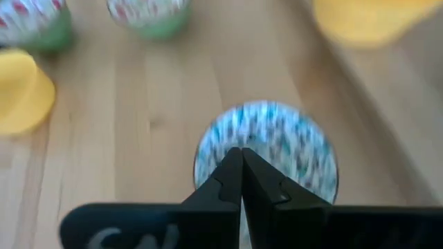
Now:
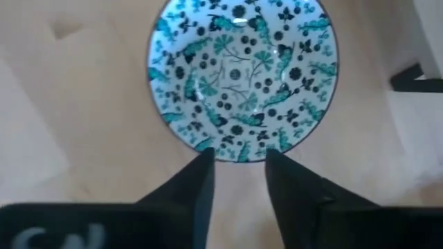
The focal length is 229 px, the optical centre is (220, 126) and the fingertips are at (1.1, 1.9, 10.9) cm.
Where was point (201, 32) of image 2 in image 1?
[240, 139]
